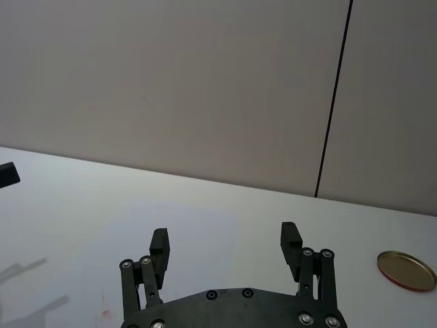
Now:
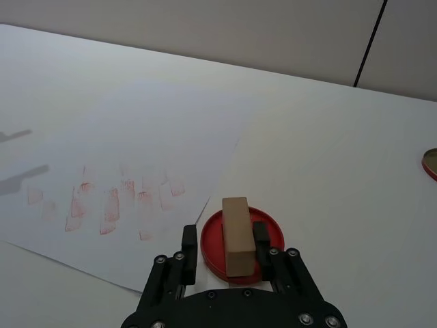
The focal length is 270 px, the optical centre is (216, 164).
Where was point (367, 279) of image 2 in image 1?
out of view
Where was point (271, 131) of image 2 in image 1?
[257, 244]
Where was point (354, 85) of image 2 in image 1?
[315, 195]
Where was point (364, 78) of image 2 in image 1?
[322, 188]
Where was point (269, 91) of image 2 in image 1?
[249, 206]
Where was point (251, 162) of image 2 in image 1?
[245, 276]
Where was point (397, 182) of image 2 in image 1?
[362, 284]
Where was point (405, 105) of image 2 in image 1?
[356, 212]
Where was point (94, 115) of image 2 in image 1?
[103, 238]
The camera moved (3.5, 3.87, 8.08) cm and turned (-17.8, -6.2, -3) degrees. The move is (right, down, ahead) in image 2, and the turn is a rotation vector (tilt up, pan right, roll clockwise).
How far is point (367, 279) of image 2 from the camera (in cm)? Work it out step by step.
Match in image 1: out of view, so can't triangulate
Estimated depth ≈ 20.2 cm
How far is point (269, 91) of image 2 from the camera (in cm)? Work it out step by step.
Match in image 1: (249, 206)
Lens distortion: small
Without the rotation = (249, 206) rotated by (17.8, 6.2, 3) degrees = (279, 124)
Parallax in y = 124 − 91 = 33 px
Pixels from centre = 124 − 164 = -40 px
Depth = (focal length × move down − pixels from centre × move ahead) ÷ parallax = (270 × 3.87 − (-40) × 8.08) ÷ 33 = (1044.9 − (-323.2)) ÷ 33 = 1368.1 ÷ 33 = 41.5 cm
